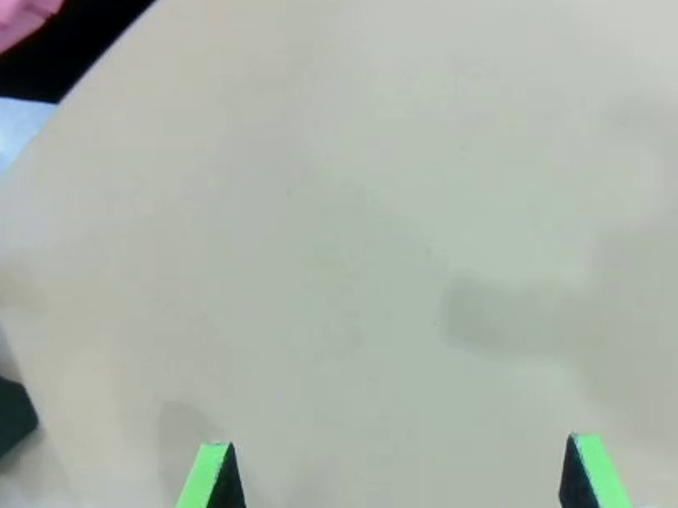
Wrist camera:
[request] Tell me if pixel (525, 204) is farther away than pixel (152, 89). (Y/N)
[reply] N.
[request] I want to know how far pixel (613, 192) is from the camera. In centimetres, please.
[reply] Roughly 28.9 cm.
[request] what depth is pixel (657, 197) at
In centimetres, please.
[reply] Roughly 28.0 cm.
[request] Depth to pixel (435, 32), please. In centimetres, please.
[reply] Roughly 32.4 cm.
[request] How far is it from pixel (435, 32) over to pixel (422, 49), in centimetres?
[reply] Roughly 1.2 cm.
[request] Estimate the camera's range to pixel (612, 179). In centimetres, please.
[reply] Roughly 28.9 cm.
